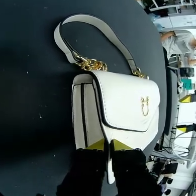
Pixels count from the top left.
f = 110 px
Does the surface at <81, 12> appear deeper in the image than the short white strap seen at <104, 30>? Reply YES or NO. NO
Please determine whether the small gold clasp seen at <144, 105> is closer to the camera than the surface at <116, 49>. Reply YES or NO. YES
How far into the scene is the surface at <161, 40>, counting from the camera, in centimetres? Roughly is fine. 117
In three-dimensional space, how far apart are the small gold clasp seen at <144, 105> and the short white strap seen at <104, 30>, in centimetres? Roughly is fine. 15
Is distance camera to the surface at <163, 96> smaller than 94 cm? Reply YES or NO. YES
